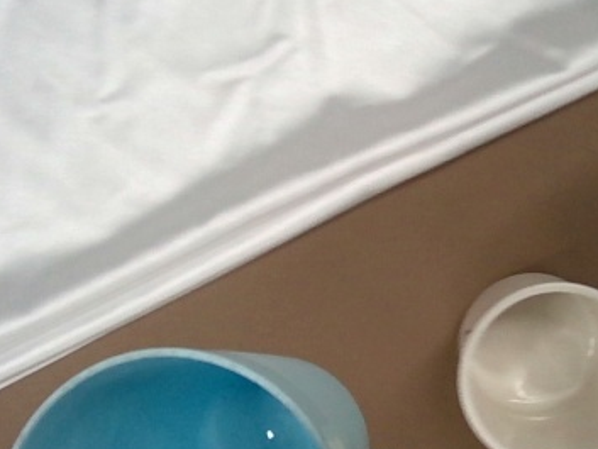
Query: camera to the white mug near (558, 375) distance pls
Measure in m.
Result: 0.371 m.
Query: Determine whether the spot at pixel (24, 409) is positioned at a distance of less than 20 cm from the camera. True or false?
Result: False.
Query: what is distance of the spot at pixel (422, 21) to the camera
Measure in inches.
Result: 15.1 in.
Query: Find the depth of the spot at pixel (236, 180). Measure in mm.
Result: 407 mm.
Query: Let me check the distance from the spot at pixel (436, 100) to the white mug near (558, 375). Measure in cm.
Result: 17.9 cm.
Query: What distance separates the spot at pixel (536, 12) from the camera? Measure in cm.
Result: 37.1 cm.
